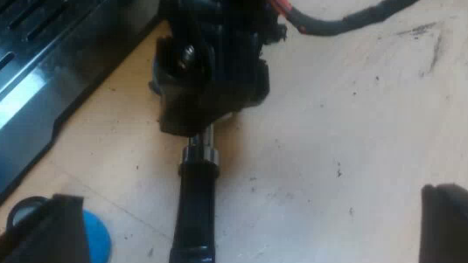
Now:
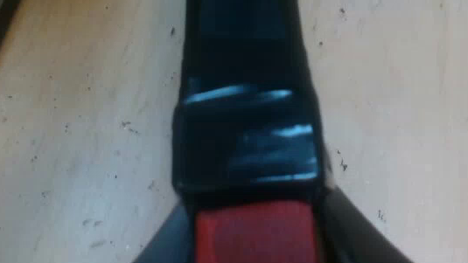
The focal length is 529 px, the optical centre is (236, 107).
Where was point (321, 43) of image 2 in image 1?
[355, 93]
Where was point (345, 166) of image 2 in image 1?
[340, 173]
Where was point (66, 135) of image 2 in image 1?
hidden
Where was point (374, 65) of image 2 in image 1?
[385, 119]
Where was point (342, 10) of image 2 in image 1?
[377, 78]
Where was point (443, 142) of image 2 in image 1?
[412, 182]
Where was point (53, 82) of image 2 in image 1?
hidden
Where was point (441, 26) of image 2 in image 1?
[441, 110]
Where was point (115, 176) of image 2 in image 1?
hidden
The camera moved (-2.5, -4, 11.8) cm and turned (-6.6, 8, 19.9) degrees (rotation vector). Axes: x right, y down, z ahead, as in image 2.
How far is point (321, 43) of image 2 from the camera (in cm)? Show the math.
In image 1: (355, 93)
Lens distortion: small
With the camera's turn undone = (355, 93) rotated by (6.6, -8, -19.9) degrees = (260, 7)
Shift in x = 260 - 321 = -61 px
Pixels from centre = 260 - 236 = 24 px
Depth = (focal length * move right - pixels from centre * move ahead) / shift = (529 * (-2.5) - 24 * 11.8) / (-61) = (-1322.5 - 283.2) / (-61) = -1605.7 / (-61) = 26.3 cm
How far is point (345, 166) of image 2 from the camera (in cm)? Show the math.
In image 1: (340, 173)
Lens distortion: small
With the camera's turn undone = (340, 173) rotated by (6.6, -8, -19.9) degrees = (271, 86)
Shift in y = 86 - 166 = -80 px
Pixels from centre = 86 - 107 = -21 px
Depth = (focal length * move down - pixels from centre * move ahead) / shift = (529 * (-4) - (-21) * 11.8) / (-80) = (-2116 - (-247.8)) / (-80) = -1868.2 / (-80) = 23.4 cm
